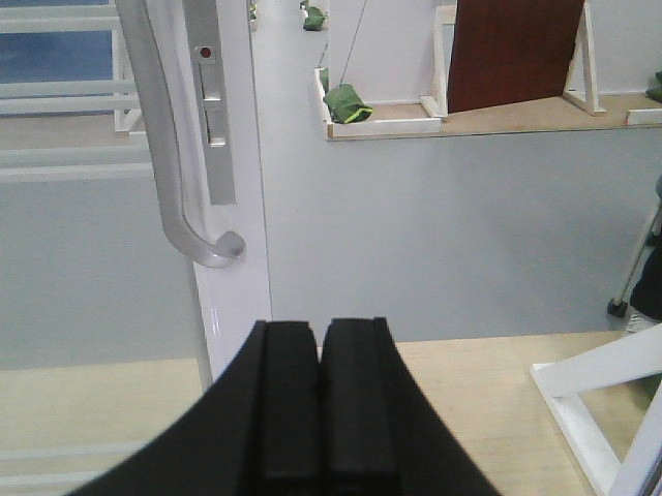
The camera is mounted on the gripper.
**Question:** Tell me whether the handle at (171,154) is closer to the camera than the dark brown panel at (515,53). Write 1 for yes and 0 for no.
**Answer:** 1

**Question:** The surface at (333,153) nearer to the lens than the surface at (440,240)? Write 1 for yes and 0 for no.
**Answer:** 0

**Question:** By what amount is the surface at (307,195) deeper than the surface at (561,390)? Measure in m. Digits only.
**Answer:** 0.99

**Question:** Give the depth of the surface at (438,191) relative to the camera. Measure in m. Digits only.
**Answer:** 2.20

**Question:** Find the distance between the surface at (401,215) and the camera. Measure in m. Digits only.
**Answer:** 2.03

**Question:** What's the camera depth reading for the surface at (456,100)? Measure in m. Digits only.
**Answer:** 2.94

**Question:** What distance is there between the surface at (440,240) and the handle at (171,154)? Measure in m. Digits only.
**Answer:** 1.56

